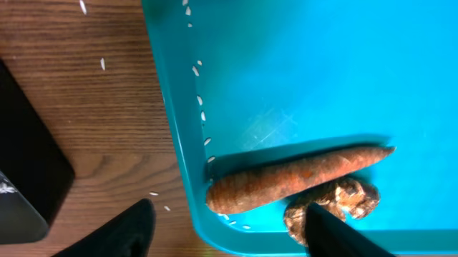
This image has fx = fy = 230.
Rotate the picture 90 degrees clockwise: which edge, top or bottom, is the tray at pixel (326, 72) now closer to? Bottom.
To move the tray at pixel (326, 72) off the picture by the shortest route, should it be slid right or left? Right.
